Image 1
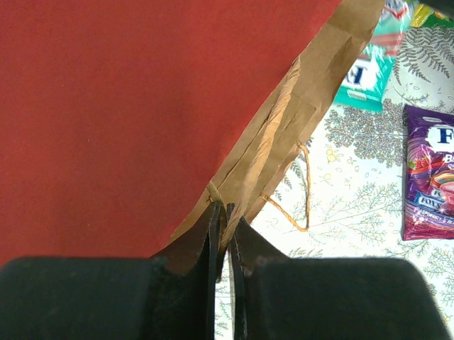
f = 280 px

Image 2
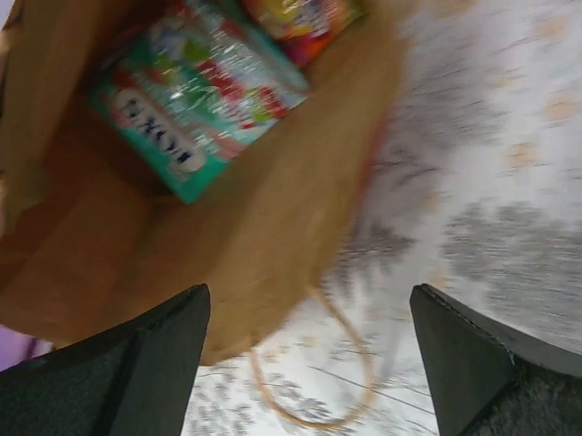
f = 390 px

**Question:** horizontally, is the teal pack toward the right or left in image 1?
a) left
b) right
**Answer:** b)

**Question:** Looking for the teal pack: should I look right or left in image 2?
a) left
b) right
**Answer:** a)

